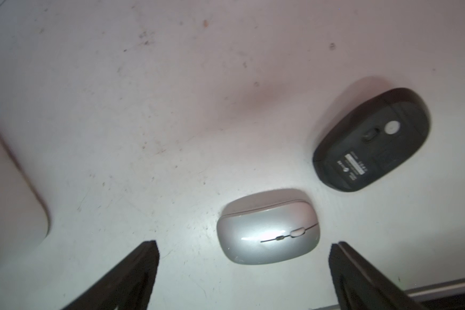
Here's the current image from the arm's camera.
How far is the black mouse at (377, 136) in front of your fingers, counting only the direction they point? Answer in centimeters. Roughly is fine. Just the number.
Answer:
8
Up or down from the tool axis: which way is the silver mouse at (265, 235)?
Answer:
down
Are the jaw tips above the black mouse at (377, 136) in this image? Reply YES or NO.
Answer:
NO
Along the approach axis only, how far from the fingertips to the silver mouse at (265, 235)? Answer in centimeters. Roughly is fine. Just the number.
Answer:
7
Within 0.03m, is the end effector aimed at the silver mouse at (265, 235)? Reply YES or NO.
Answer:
NO
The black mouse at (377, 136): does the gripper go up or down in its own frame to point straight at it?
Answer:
up
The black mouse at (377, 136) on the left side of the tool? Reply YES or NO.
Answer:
NO
